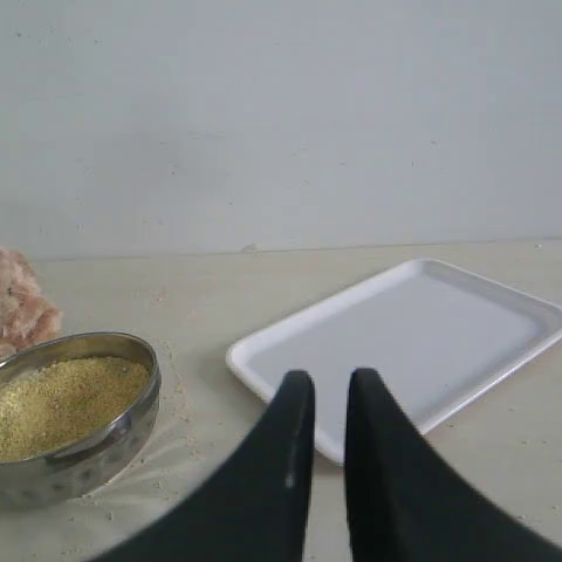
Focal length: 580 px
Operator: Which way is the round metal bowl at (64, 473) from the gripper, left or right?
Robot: I'm going with left.
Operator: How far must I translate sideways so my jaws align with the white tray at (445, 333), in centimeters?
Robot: 10.3 centimeters to the right, approximately.
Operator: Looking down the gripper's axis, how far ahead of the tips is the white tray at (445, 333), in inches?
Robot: 14.0 inches.
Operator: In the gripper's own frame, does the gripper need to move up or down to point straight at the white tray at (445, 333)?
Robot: Move down.
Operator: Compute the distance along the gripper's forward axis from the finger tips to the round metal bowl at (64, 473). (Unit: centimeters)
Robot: That'd be 17.9 centimeters.
